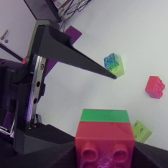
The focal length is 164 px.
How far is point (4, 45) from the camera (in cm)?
199.0
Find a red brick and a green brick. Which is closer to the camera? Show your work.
Red brick: pixel (103, 158), depth ~ 9.1 cm
Green brick: pixel (103, 115), depth ~ 11.2 cm
Compare the depths: 9.1 < 11.2
Closer to the camera: red brick
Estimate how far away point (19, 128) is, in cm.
16.3
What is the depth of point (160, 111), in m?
0.286
